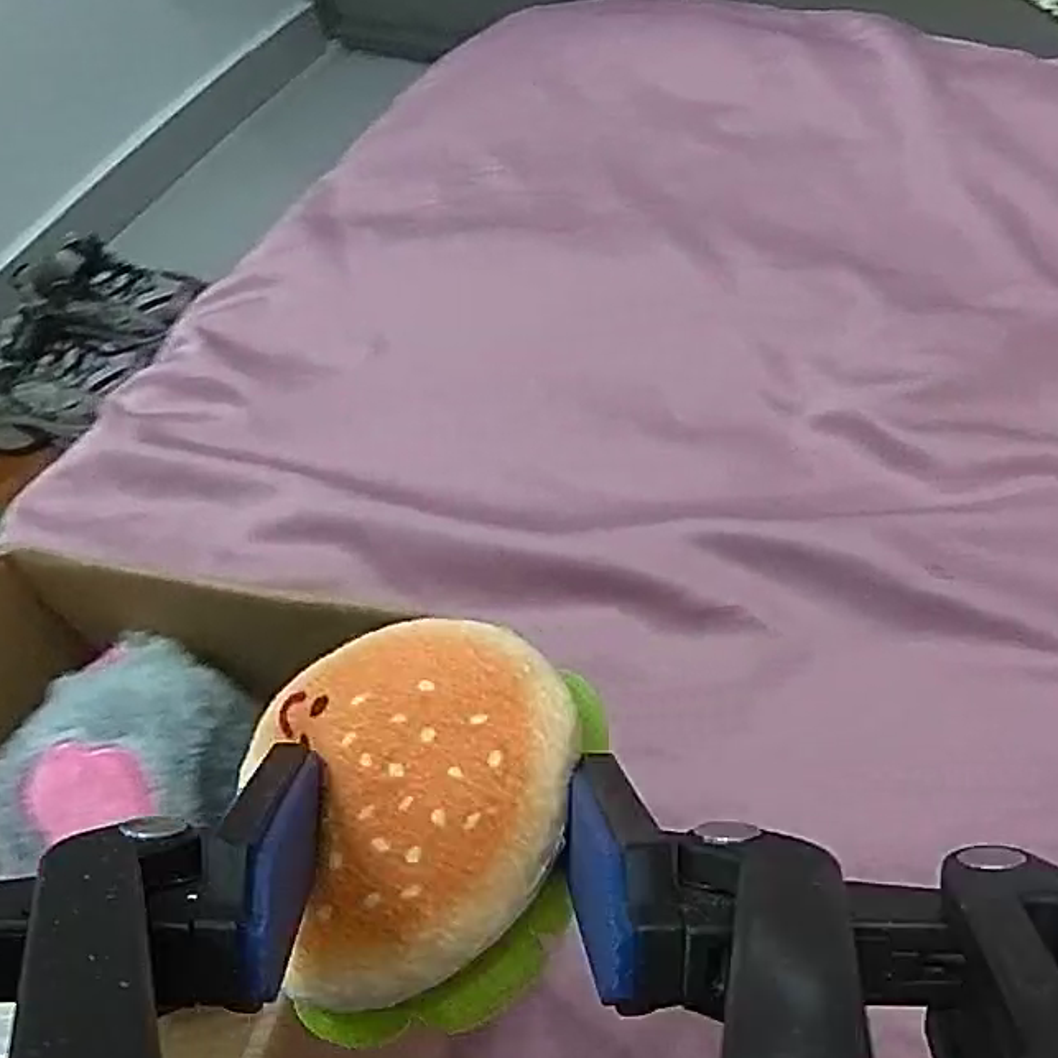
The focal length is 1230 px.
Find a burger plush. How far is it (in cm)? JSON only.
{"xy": [430, 812], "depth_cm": 12.7}
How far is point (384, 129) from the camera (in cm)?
57.9
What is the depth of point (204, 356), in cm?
50.8
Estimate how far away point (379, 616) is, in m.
0.281
